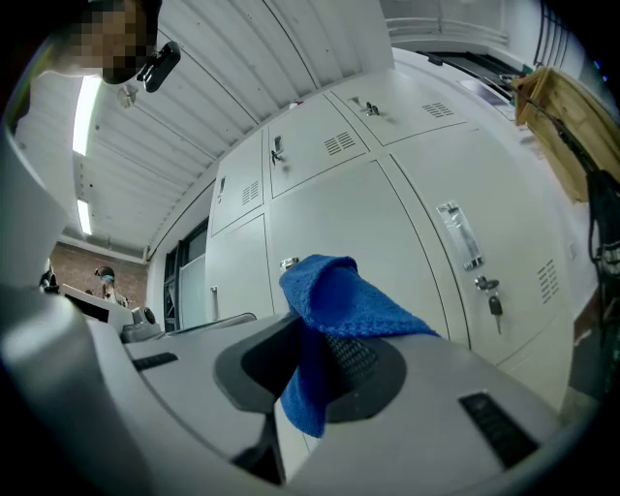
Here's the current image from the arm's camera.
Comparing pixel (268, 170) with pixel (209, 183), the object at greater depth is pixel (209, 183).
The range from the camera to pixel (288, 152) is 39.6 cm.
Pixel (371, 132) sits 29.2 cm from the camera.
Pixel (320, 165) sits 32.8 cm from the camera.
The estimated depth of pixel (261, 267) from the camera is 32.4 cm.
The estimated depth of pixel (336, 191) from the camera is 29.0 cm.
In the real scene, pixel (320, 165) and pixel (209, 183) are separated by 197.1 cm, point to point.
